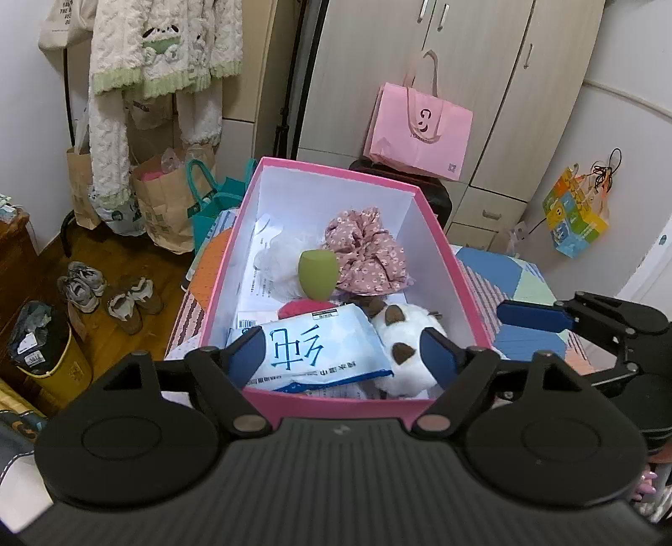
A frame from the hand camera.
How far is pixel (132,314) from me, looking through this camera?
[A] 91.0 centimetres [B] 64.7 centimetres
[A] 91.0 centimetres
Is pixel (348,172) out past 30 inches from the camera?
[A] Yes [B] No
[B] No
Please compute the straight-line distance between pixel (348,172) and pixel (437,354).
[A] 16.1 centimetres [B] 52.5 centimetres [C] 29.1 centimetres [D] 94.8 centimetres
[C] 29.1 centimetres
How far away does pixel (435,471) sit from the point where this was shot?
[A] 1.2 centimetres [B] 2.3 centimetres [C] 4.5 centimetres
[C] 4.5 centimetres
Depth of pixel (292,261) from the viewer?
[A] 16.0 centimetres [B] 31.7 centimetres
[B] 31.7 centimetres
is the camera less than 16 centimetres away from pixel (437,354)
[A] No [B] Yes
[B] Yes
